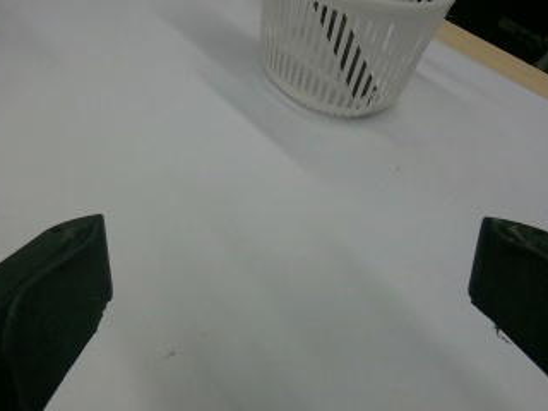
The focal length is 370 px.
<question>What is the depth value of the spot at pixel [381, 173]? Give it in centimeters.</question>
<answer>Around 26.7 centimeters.</answer>
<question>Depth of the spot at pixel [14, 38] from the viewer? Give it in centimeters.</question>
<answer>31.2 centimeters from the camera.</answer>
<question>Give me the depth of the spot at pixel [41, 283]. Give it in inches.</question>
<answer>Somewhere near 2.4 inches.</answer>
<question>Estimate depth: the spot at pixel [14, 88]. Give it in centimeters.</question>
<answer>Depth: 27.6 centimeters.</answer>
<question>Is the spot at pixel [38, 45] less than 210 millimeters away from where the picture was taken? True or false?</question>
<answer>false</answer>
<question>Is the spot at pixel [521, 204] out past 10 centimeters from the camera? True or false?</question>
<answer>true</answer>
